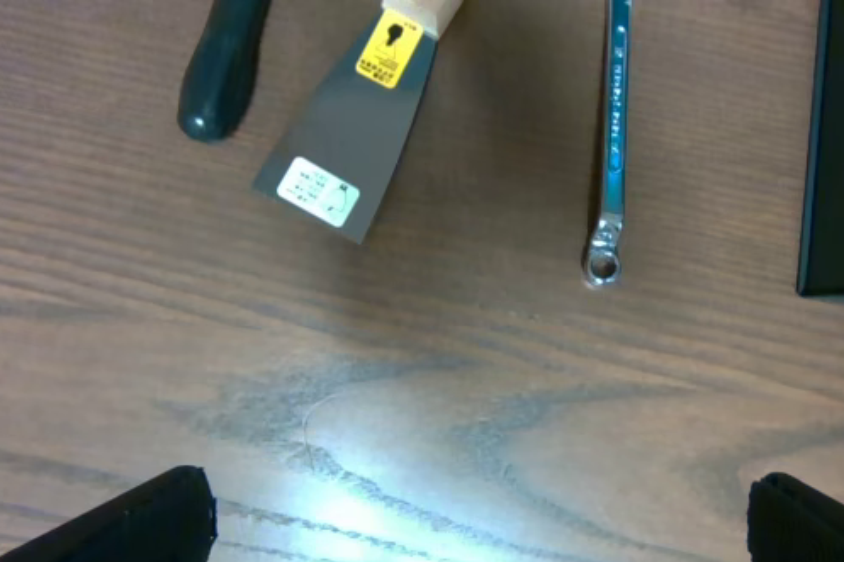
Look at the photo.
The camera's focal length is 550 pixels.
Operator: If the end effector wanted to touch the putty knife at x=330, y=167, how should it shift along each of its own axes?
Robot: Left: 6.3 cm, then up: 2.4 cm, then forward: 15.9 cm
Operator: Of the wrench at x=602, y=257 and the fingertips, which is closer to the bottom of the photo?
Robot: The fingertips
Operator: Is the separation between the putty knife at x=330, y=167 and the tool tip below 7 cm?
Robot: No
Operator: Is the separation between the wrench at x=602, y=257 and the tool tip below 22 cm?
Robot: Yes
